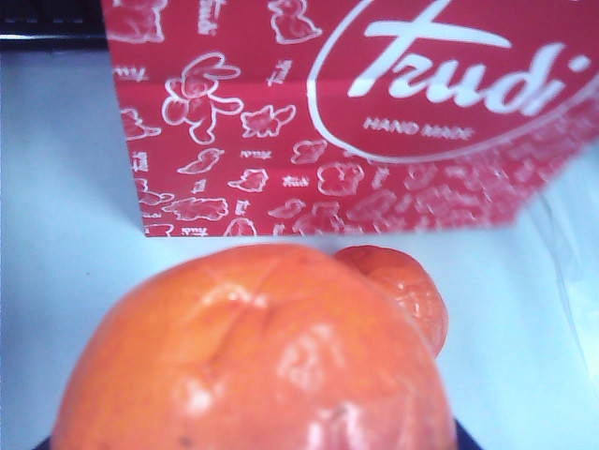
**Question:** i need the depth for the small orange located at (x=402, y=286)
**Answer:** It's about 21.4 centimeters away.

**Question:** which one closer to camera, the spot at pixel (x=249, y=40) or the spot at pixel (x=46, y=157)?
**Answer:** The spot at pixel (x=249, y=40), it seems.

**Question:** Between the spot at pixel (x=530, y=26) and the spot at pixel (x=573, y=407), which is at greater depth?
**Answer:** The spot at pixel (x=573, y=407) sits farther back.

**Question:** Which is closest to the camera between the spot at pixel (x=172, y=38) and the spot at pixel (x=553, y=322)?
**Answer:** It's the spot at pixel (x=172, y=38).

